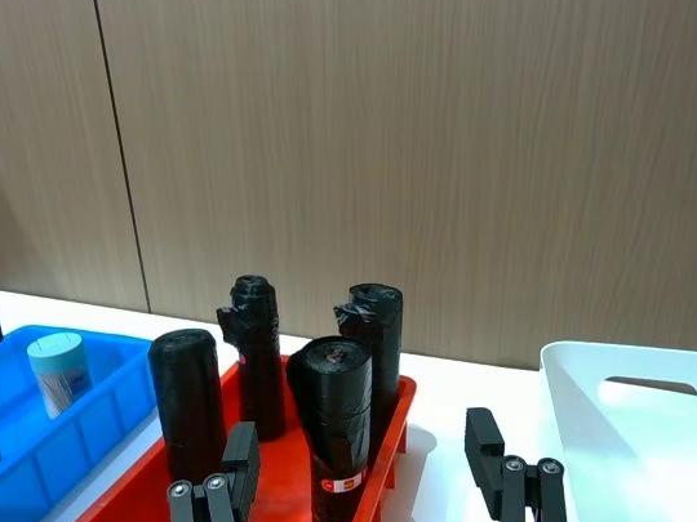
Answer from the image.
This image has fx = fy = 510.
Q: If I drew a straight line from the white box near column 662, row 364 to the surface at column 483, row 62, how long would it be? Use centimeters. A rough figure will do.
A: 32
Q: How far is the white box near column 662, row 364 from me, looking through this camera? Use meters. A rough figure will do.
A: 0.41
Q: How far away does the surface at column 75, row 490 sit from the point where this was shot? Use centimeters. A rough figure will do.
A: 43
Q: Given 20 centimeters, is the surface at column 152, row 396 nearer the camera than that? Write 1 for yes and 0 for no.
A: 0
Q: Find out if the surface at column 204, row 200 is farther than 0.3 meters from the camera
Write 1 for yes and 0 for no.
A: 1
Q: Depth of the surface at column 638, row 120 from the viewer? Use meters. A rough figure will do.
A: 0.48
